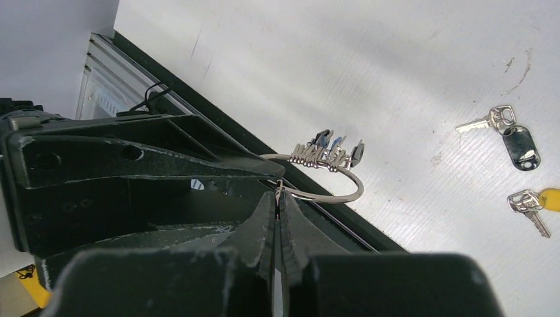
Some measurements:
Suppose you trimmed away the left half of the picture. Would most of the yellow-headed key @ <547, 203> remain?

yes

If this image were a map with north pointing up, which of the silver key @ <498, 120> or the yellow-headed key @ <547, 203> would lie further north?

the silver key

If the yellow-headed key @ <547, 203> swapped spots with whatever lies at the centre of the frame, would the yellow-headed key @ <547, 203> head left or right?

left

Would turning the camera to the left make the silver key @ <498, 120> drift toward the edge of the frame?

yes

